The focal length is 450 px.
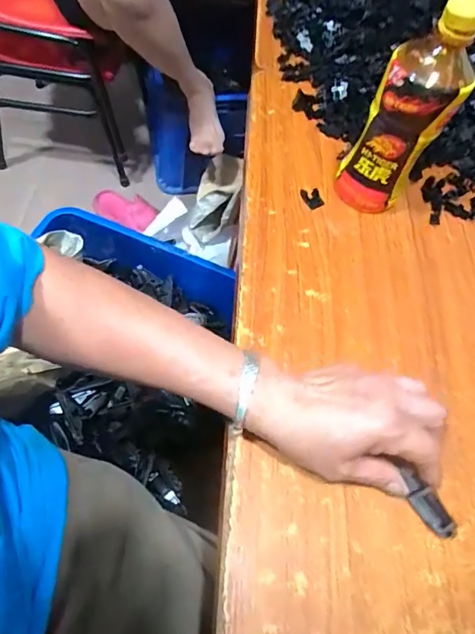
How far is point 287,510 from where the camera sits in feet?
1.121

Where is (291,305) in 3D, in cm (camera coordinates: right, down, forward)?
(4.9, -1.2, 42.3)

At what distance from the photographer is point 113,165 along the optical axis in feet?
4.262

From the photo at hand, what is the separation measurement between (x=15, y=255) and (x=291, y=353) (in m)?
0.238

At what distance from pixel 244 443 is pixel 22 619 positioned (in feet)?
0.664

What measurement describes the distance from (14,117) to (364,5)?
1.090 m

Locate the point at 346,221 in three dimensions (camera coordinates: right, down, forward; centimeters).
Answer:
(11.4, -10.2, 48.6)

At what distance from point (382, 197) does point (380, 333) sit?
146 mm

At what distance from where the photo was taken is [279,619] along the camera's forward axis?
310 mm

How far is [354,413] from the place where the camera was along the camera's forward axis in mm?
318

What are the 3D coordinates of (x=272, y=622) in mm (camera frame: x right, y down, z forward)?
(21, 196, 309)

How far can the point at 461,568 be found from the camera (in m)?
0.345

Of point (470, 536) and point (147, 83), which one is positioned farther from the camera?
point (147, 83)

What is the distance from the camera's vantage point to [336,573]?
1.080 ft

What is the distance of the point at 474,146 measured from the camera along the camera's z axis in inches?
21.00

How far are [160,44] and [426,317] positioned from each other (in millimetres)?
687

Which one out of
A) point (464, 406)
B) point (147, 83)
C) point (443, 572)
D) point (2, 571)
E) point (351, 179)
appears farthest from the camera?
point (147, 83)

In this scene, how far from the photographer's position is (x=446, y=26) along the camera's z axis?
1.132 feet

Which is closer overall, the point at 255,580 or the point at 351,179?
the point at 255,580

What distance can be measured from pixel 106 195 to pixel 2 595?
1.023 m

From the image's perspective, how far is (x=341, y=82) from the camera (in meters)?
0.544

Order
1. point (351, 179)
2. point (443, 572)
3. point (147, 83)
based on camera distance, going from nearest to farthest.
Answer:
point (443, 572), point (351, 179), point (147, 83)
